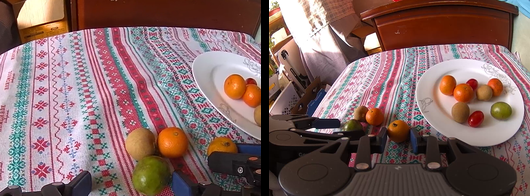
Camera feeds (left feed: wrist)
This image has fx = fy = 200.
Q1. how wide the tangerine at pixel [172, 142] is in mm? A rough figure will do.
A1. 29

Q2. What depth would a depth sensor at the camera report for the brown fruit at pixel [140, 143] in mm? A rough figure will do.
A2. 169

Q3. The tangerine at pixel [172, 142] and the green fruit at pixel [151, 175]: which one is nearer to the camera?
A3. green fruit

